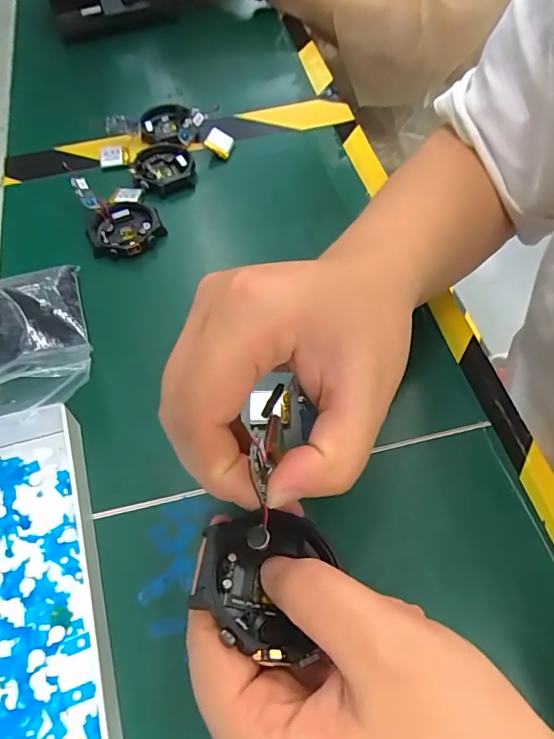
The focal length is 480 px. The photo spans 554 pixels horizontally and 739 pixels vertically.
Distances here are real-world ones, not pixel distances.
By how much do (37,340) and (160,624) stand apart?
7.14 inches

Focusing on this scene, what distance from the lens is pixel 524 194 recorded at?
0.271 m

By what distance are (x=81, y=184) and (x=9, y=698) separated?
12.74 inches

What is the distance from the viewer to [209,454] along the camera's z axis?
142 millimetres

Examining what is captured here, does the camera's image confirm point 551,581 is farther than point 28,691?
Yes

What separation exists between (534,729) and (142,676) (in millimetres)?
163

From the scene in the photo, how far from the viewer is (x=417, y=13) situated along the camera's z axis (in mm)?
474

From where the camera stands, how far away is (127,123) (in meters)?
0.404

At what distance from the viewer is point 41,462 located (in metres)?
0.261

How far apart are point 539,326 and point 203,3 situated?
0.504m

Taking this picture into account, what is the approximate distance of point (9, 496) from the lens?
24.9cm

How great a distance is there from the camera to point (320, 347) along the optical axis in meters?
0.152

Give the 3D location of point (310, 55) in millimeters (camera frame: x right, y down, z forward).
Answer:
(32, -298, 481)

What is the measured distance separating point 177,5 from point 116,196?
0.287 m

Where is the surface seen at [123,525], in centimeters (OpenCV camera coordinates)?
(-8.0, 8.2, 24.5)

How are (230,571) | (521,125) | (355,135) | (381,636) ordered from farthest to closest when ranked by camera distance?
(355,135)
(521,125)
(230,571)
(381,636)

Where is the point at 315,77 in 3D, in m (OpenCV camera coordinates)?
(0.037, -0.279, 0.483)

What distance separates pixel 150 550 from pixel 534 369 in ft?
0.761

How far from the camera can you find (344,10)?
49.6 cm

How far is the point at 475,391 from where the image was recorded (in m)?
0.282

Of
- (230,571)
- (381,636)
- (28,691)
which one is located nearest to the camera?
(381,636)

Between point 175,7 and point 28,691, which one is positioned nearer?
point 28,691

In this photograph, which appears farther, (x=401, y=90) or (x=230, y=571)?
(x=401, y=90)
